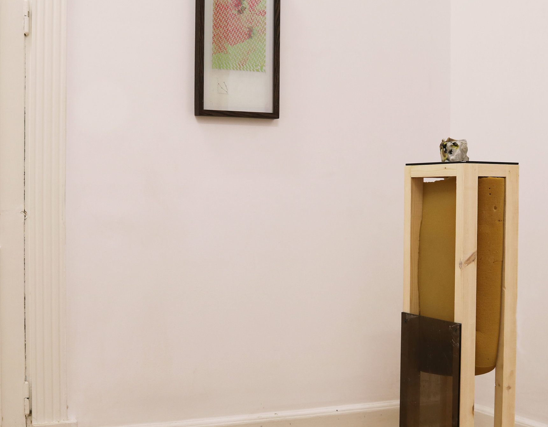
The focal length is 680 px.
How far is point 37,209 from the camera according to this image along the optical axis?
2347 millimetres

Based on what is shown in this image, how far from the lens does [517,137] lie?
2.57 meters

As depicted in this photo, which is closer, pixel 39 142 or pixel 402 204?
pixel 39 142

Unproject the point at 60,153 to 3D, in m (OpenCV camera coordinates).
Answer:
(-0.72, -0.20, 2.36)

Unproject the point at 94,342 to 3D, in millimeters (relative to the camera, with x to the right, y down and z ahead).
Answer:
(-624, 448, 2400)

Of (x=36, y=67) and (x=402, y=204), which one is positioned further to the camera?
(x=402, y=204)

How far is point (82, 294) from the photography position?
2392mm

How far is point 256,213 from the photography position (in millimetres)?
2597

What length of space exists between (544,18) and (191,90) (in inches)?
51.8

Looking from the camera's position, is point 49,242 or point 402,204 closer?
point 49,242

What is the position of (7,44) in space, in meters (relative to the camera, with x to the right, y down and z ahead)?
(-0.88, -0.56, 2.34)

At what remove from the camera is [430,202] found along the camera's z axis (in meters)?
2.02

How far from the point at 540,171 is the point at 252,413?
4.60ft

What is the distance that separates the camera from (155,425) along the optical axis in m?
2.45

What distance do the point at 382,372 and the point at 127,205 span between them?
3.97ft

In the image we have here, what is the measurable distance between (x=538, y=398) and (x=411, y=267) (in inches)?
32.4

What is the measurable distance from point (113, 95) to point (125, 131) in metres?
0.13

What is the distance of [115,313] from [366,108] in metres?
1.26

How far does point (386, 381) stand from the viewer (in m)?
2.75

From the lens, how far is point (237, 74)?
101 inches

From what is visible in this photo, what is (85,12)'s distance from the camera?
2.41 m
